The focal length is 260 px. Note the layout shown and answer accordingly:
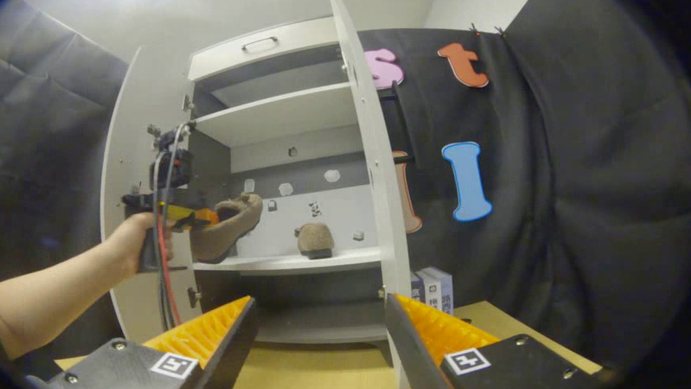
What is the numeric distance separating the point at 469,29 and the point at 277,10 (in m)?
1.380

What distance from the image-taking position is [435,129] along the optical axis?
0.880 m

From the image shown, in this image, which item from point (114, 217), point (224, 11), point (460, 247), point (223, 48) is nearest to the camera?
point (114, 217)

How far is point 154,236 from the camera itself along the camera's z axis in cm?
26.7

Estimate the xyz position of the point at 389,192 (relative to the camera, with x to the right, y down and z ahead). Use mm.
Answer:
(46, -3, 260)

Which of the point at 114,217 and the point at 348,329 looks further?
the point at 348,329

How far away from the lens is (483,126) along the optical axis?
2.889ft

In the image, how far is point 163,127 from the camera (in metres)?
0.496

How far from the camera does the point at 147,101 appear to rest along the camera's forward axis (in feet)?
1.411

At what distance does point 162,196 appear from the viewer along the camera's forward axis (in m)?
0.298

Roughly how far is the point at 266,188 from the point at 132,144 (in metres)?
0.504

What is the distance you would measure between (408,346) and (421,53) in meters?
1.156

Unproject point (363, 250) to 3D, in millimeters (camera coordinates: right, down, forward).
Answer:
(46, 155, 611)

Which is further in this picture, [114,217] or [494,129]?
[494,129]

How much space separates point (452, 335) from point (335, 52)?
0.770 metres

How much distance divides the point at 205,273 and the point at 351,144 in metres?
0.649

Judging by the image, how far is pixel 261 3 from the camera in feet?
4.239

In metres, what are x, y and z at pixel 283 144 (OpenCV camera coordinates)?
(-0.217, -0.200, 0.868)

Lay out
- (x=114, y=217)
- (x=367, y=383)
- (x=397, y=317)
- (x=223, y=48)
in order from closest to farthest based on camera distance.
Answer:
1. (x=397, y=317)
2. (x=114, y=217)
3. (x=367, y=383)
4. (x=223, y=48)

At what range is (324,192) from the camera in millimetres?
842

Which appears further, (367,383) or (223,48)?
(223,48)

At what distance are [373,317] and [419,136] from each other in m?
0.688

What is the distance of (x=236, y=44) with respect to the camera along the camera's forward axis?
623mm
